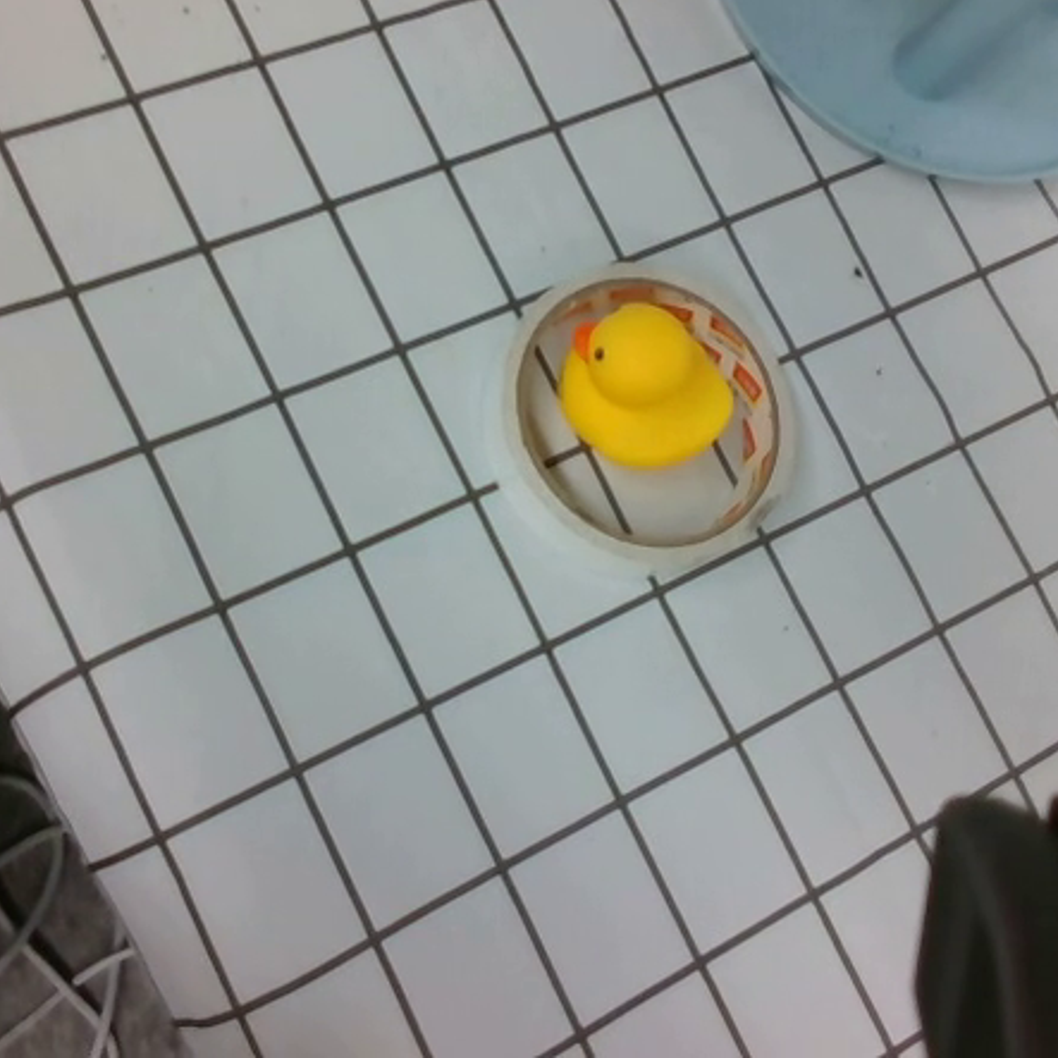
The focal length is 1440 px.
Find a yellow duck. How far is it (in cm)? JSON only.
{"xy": [648, 400], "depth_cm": 40.4}
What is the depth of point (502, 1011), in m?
0.384
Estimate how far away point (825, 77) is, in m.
0.481
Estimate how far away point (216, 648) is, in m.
0.387
